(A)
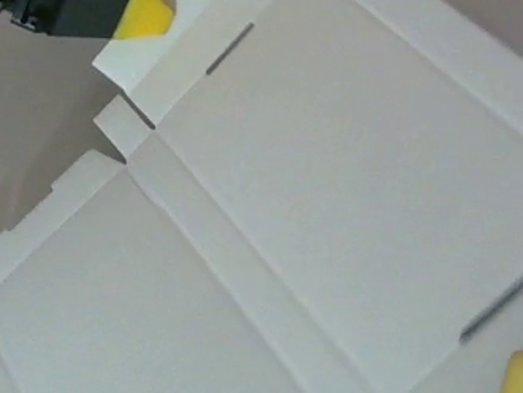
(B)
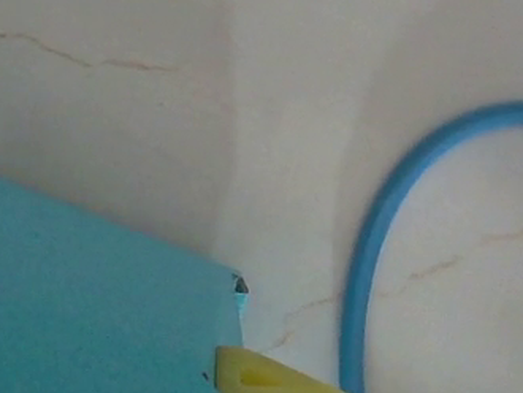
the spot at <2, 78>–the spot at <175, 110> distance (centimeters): 7.0
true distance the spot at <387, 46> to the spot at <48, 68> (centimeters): 12.9
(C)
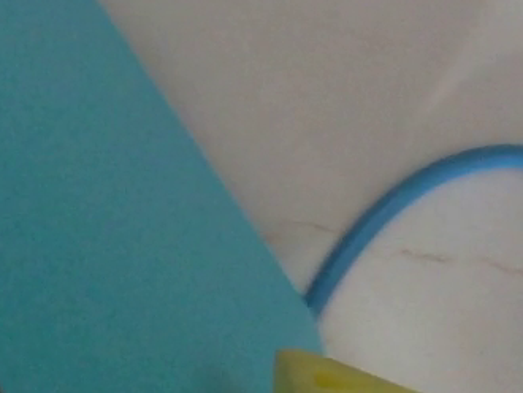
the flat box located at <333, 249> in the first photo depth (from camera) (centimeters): 31.9
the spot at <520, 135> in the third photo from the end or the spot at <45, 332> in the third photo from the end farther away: spot at <45, 332> in the third photo from the end
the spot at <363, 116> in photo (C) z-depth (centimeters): 24.1
